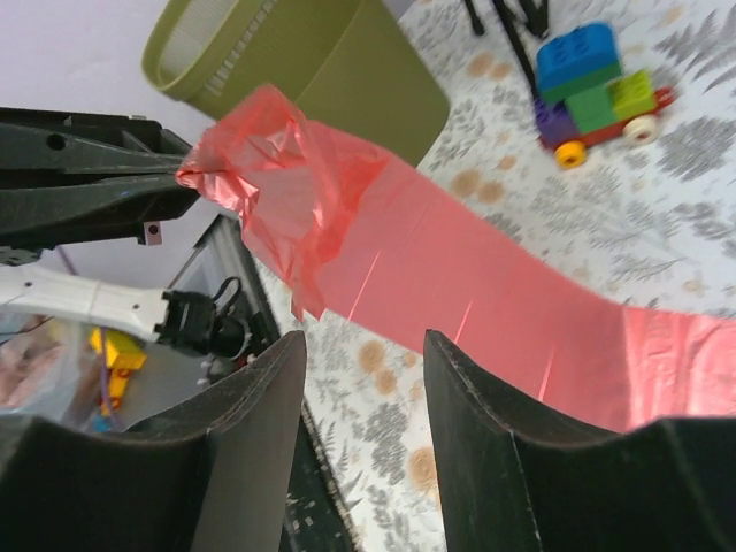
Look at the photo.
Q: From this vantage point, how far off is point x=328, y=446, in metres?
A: Roughly 0.543 metres.
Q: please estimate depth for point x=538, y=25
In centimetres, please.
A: That's 52.8 centimetres.
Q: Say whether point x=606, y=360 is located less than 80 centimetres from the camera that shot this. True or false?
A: true
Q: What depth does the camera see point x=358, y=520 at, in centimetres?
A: Maybe 48.2 centimetres.
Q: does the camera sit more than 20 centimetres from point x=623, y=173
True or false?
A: true
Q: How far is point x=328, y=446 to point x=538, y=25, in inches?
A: Looks like 22.1 inches.
